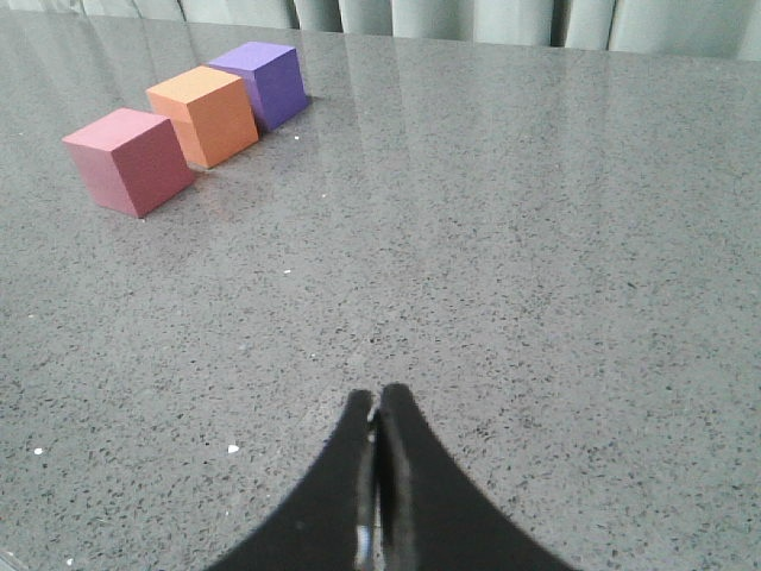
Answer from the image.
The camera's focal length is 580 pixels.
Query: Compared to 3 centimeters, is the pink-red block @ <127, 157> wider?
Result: yes
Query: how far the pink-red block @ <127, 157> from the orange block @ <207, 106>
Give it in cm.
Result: It comes to 8.5 centimeters.
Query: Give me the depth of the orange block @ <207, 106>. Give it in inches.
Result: I'd estimate 19.3 inches.
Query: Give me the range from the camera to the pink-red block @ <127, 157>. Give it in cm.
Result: Estimated at 44.0 centimeters.
